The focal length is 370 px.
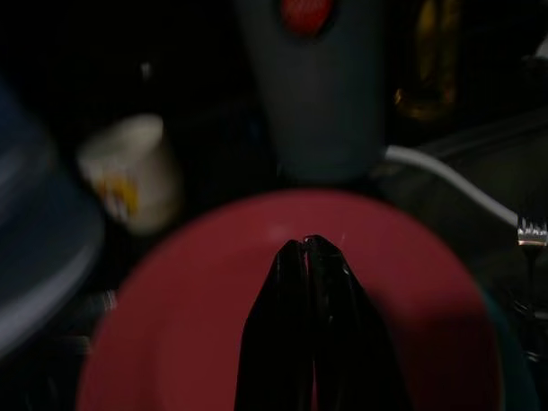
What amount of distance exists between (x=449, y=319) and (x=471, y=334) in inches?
0.82

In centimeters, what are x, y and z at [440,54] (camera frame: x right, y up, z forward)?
(16.8, 15.3, 36.7)

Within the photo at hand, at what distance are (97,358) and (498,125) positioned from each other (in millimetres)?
421

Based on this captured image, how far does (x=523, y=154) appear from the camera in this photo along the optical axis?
1.260 ft

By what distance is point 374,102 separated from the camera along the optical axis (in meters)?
0.317

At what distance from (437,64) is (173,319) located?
0.346 m

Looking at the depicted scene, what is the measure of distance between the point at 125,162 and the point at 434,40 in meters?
0.315

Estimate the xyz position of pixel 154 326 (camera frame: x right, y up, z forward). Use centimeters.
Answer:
(-7.7, -7.8, 23.9)

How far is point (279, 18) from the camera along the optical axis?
26.4cm

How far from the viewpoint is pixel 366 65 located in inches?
11.53

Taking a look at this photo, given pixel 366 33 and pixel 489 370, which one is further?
pixel 366 33

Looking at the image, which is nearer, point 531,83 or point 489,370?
point 489,370

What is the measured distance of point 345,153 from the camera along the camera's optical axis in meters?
0.337

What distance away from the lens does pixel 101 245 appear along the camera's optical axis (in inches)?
13.95

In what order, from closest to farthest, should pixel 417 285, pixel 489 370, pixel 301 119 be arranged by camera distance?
pixel 489 370, pixel 417 285, pixel 301 119

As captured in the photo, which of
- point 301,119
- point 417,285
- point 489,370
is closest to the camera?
point 489,370

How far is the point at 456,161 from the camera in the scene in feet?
1.248

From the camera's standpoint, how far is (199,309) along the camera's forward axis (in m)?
0.250

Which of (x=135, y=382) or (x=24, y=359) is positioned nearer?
(x=135, y=382)

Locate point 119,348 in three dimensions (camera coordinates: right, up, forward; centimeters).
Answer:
(-9.2, -8.5, 22.0)

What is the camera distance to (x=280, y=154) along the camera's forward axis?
37.8cm

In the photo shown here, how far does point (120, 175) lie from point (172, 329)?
150 millimetres

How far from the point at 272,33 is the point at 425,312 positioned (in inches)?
8.60
